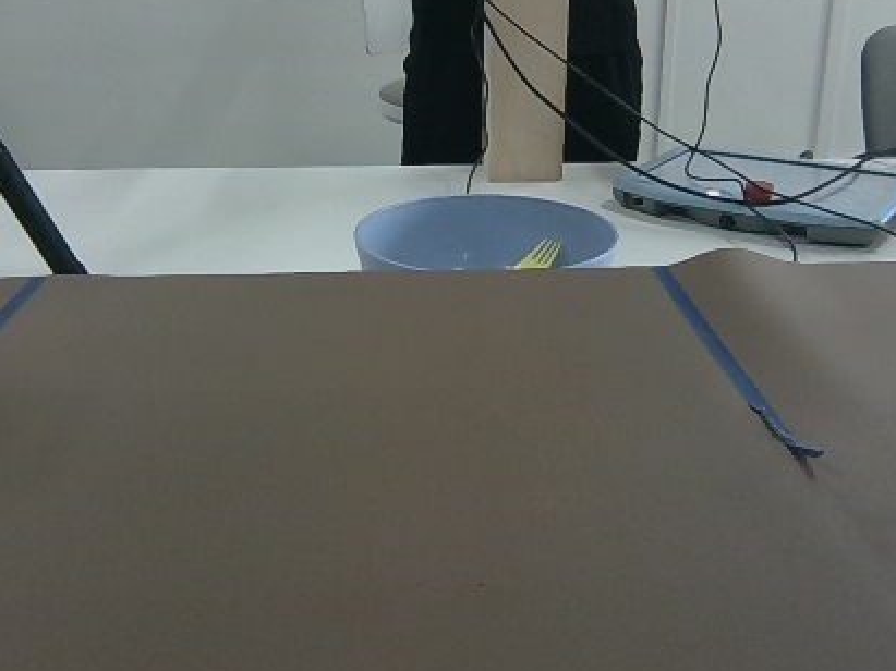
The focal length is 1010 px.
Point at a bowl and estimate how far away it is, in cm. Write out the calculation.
Location: (448, 232)
Edge pixels: (356, 232), (615, 232)
Span in the image = 615 - 356 = 259 px
True span ~ 19.5 cm
Distance = focal length * true span / span in the image = 1010 * 19.5 / 259 = 76.0 cm
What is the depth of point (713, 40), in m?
2.540
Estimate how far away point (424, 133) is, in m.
1.570
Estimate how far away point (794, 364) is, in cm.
52.4
